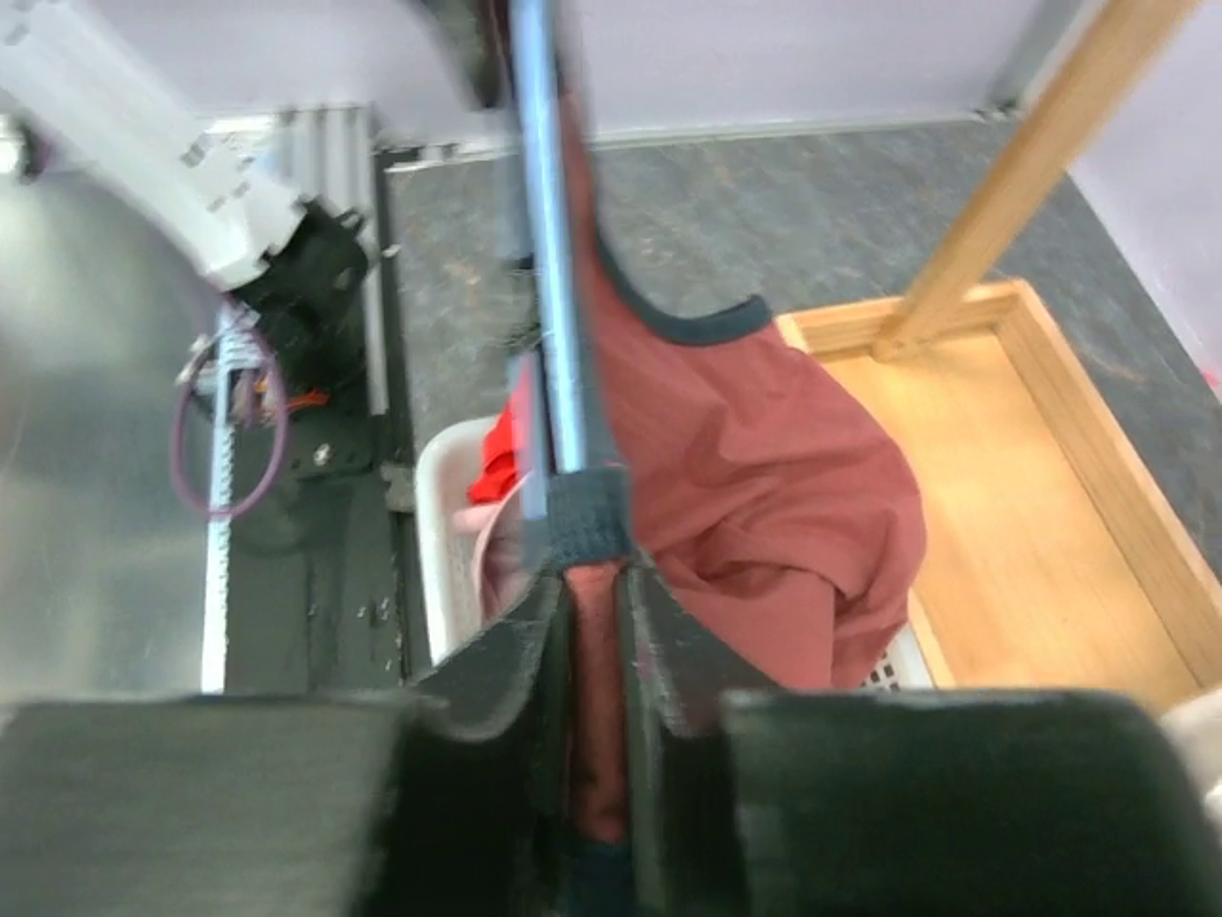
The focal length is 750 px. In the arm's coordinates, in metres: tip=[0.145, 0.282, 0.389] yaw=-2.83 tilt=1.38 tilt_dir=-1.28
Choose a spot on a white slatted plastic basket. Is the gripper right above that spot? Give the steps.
White slatted plastic basket: pixel (447, 467)
Spot straight below the gripper: (598, 564)
Offset right in the picture ~ -0.071 m
Offset up in the picture ~ 0.170 m
Picture right, in the arm's axes = (cos(yaw), sin(yaw)) = (cos(-2.83), sin(-2.83)) = (-0.952, -0.307)
Picture up, in the arm's axes = (-sin(yaw), cos(yaw)) = (0.307, -0.952)
Move = offset right * picture right + offset up * picture up = -0.071 * (-0.952, -0.307) + 0.170 * (0.307, -0.952) = (0.120, -0.140) m
Target = tip + move = (0.145, 0.282) + (0.120, -0.140) = (0.265, 0.142) m
Distance to move = sqrt(0.120**2 + (-0.140)**2) = 0.184 m
Lined up (within 0.02 m)? 0.184 >= 0.02, so no
